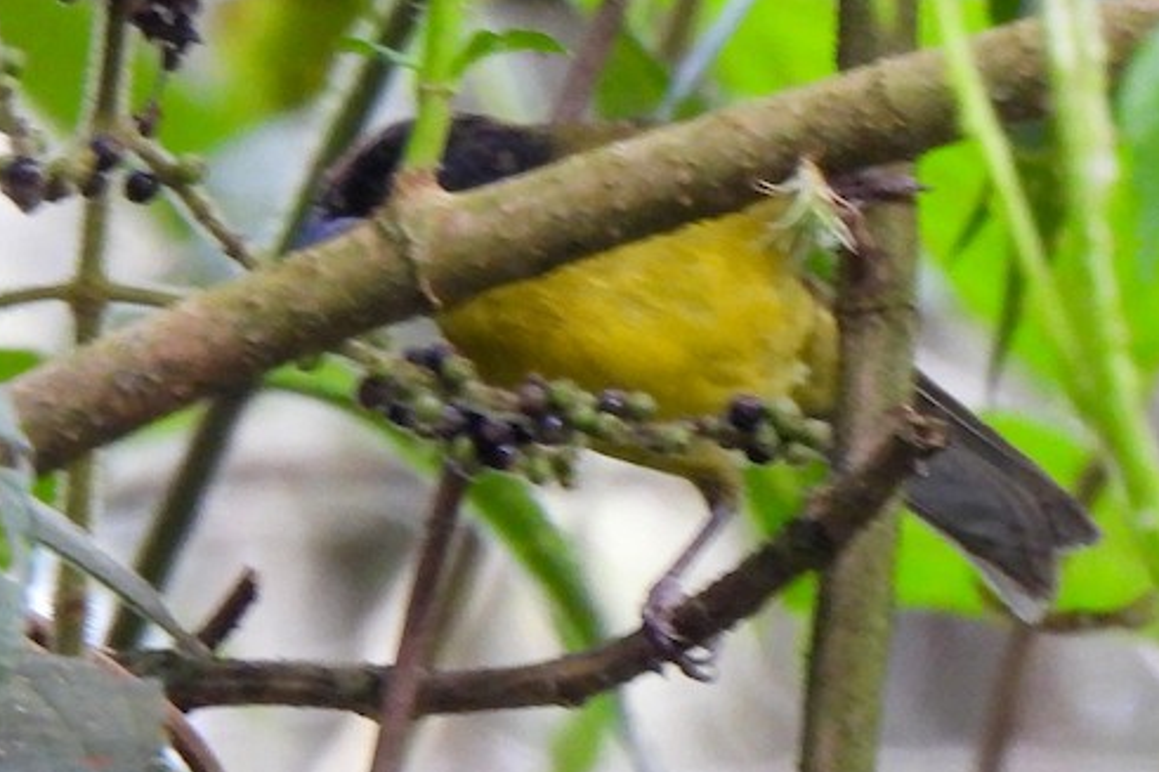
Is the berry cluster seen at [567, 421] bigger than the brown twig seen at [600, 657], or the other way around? the brown twig
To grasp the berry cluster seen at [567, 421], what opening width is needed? around 0.016 metres
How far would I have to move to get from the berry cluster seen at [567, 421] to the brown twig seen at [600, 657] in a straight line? around 0.043 metres
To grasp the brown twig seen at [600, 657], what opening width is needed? around 0.008 metres
